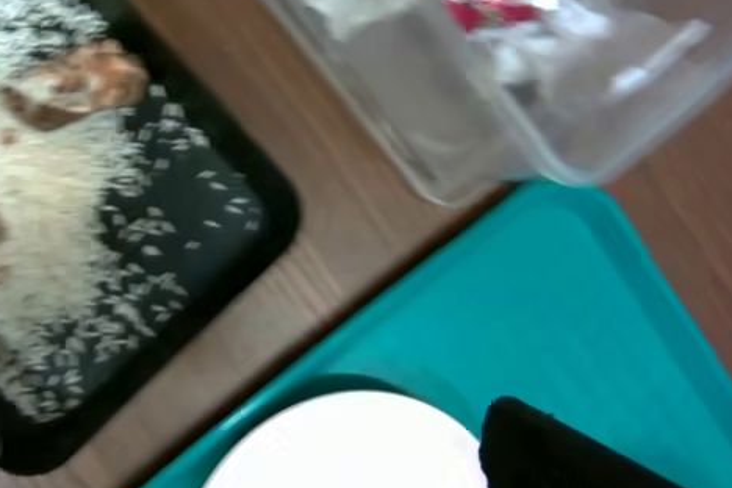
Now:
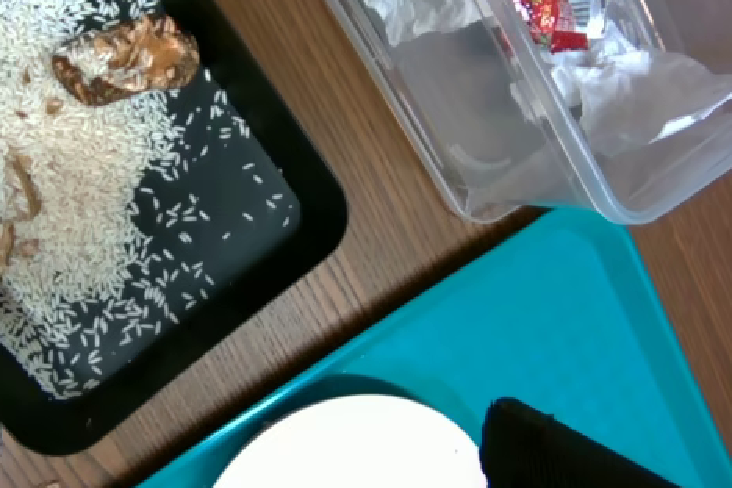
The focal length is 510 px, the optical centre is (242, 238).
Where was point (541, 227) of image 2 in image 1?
[519, 203]
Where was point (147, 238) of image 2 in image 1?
[113, 254]
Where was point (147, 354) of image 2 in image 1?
[124, 369]
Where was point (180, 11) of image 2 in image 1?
[123, 32]
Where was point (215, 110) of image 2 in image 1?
[166, 123]
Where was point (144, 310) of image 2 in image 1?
[119, 326]
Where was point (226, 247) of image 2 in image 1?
[192, 256]
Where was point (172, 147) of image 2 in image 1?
[129, 164]
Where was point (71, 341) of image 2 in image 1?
[47, 363]
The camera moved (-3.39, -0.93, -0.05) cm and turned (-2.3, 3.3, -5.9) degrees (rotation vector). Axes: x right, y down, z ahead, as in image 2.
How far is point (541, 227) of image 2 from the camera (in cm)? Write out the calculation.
In image 1: (519, 203)
Lens distortion: small
With the camera's turn undone = (519, 203) rotated by (2.3, -3.3, 5.9) degrees = (486, 210)
Disparity in x = 486 - 541 = -55 px
Pixels from centre = 486 - 242 = 244 px
Depth = (focal length * move right - pixels from centre * move ahead) / disparity = (510 * (-3.39) - 244 * (-0.05)) / (-55) = (-1728.9 - (-12.2)) / (-55) = -1716.7 / (-55) = 31.2 cm
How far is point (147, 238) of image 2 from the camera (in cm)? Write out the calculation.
In image 1: (113, 254)
Lens distortion: small
With the camera's turn undone = (113, 254) rotated by (2.3, -3.3, 5.9) degrees = (81, 219)
Disparity in x = 81 - 147 = -66 px
Pixels from centre = 81 - 242 = -161 px
Depth = (focal length * move right - pixels from centre * move ahead) / disparity = (510 * (-3.39) - (-161) * (-0.05)) / (-66) = (-1728.9 - 8.05) / (-66) = -1736.95 / (-66) = 26.3 cm
